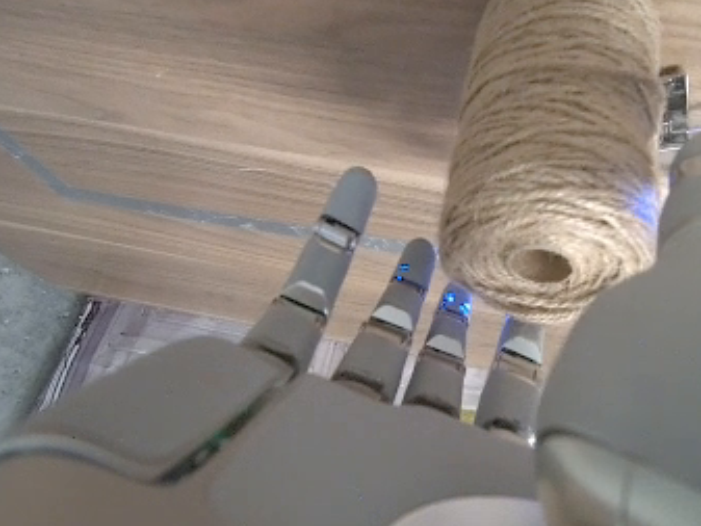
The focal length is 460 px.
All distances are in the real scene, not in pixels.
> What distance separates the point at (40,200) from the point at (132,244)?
7.2 centimeters
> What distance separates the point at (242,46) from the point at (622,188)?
20.4 centimeters
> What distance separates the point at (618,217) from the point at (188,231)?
41.1 centimeters
